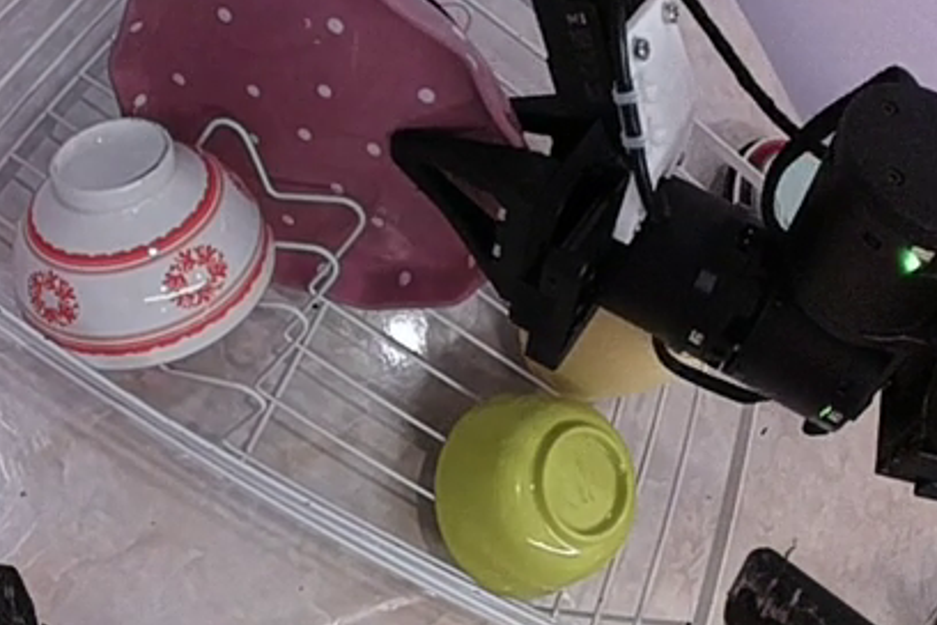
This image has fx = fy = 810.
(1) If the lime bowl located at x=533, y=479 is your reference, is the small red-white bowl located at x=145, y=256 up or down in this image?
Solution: up
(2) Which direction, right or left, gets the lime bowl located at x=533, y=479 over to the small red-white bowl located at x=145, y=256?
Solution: left
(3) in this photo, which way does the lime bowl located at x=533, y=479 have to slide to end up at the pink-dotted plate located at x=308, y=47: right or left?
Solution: left
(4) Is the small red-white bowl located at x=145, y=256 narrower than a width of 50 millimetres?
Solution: No
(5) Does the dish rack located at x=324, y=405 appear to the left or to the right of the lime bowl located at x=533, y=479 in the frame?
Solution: left
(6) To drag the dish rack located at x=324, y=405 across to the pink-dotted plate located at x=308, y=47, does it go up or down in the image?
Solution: up
